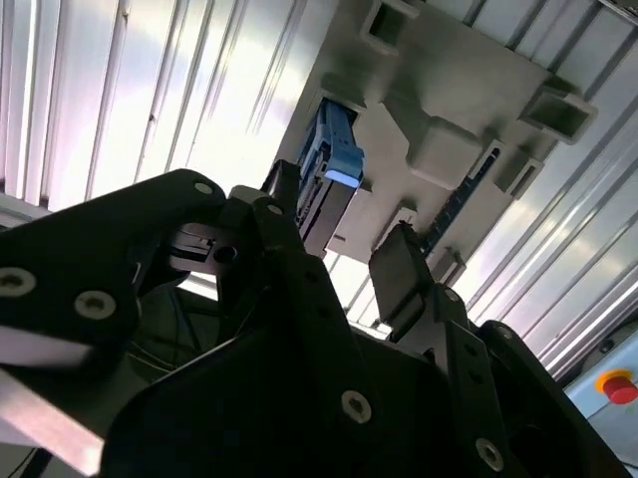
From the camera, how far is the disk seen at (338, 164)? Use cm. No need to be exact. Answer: 18
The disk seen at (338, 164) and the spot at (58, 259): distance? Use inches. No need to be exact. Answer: 5
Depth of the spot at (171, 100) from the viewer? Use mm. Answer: 327
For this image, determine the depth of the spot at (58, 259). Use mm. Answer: 66
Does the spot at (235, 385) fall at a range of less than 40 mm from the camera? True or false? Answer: false
